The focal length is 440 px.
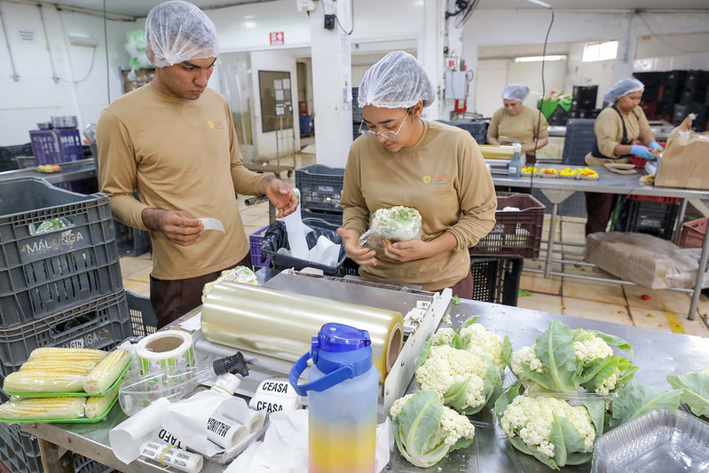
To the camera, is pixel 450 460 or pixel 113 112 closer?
pixel 450 460

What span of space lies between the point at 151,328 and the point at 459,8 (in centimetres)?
693

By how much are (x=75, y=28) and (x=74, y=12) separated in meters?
0.28

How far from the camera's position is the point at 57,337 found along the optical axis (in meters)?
1.56

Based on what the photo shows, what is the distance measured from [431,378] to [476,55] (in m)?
9.90

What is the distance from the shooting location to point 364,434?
85 centimetres

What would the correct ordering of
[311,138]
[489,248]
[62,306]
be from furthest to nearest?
1. [311,138]
2. [489,248]
3. [62,306]

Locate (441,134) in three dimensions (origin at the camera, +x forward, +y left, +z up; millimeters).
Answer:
(1859, -371, 435)

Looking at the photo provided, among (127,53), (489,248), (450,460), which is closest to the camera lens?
(450,460)

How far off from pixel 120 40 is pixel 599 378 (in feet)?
36.3

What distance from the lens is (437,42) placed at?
6.77 meters

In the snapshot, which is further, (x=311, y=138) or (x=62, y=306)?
(x=311, y=138)

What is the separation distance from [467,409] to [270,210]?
209cm

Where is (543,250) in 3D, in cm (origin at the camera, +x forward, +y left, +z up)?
(516, -224, -17)

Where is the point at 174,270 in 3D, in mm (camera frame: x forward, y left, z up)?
(1980, 818, -153)

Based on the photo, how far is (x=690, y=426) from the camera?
0.90 metres

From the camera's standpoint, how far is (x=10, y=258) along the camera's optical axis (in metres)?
1.43

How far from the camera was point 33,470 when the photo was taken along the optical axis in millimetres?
1615

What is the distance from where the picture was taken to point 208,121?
2.04m

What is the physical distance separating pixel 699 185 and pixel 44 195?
14.3 feet

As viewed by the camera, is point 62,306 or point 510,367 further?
point 62,306

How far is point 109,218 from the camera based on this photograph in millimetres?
1668

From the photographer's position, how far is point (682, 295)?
405 centimetres
